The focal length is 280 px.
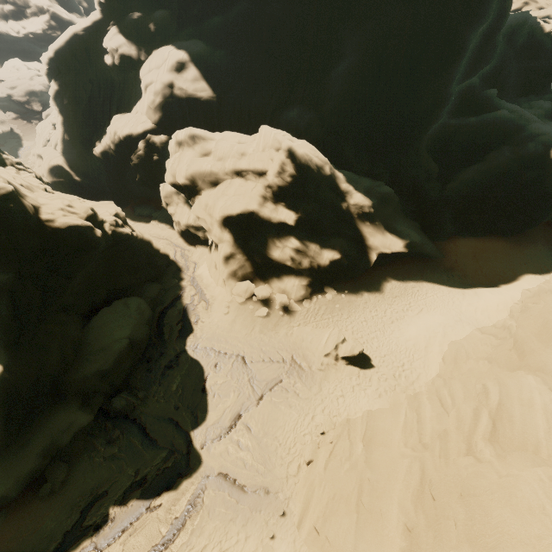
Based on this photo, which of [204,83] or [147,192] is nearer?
[204,83]

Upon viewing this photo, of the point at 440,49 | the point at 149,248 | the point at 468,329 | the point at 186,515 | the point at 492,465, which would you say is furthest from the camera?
the point at 440,49

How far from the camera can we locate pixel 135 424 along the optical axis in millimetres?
14305

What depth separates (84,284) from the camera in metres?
19.1

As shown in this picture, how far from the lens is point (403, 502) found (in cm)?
943

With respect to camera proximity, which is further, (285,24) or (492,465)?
(285,24)

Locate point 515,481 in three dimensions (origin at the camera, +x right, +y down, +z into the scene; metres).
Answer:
(5.59, 4.80, 6.45)

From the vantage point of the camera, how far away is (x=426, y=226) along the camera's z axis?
32312 mm

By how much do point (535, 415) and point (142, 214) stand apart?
40349 mm

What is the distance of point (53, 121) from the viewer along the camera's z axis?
147 feet

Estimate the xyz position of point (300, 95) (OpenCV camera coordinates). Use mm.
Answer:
(2864, -21052, 32156)

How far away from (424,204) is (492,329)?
18.9m

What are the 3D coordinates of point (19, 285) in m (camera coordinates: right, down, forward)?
(-11.51, 0.45, 12.38)

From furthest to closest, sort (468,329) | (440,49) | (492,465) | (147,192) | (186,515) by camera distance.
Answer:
1. (147,192)
2. (440,49)
3. (468,329)
4. (186,515)
5. (492,465)

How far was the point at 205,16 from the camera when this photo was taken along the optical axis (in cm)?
3381

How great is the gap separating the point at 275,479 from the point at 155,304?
14969mm

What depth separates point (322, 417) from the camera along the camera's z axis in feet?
49.3

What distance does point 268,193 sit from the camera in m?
23.5

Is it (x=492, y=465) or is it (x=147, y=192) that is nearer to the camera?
(x=492, y=465)

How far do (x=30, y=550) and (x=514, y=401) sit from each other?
18.7m

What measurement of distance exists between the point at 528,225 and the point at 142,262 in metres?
37.5

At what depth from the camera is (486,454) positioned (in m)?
8.42

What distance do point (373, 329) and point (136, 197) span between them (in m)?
36.1
